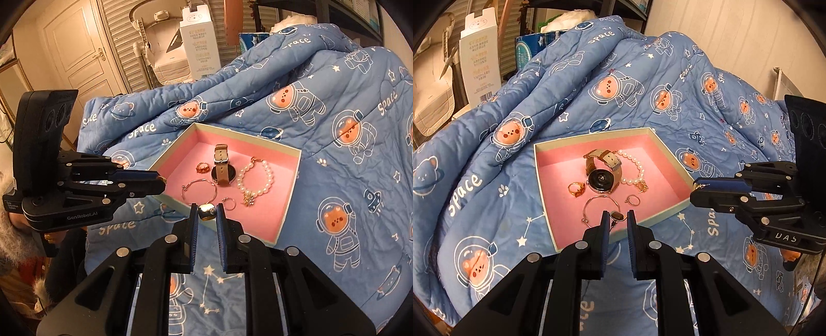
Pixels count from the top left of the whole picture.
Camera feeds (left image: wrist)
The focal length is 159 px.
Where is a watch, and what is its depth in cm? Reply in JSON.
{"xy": [222, 168], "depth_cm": 22.0}
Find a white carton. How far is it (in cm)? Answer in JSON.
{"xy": [200, 38], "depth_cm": 41.4}
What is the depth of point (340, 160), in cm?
21.8
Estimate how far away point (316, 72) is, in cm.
19.9
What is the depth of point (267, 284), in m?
0.048
